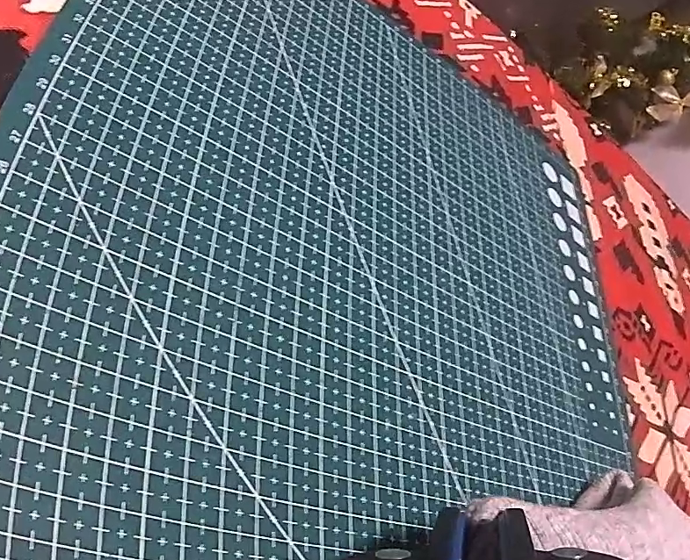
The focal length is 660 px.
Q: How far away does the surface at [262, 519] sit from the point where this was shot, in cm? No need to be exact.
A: Roughly 15 centimetres.
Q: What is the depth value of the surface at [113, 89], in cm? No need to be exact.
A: Roughly 18 centimetres.
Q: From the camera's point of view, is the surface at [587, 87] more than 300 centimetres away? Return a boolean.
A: False
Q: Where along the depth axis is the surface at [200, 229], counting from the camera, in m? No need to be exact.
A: Roughly 0.18 metres.
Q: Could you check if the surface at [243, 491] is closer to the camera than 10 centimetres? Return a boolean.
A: False
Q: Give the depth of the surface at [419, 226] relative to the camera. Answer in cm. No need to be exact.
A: Roughly 25 centimetres.
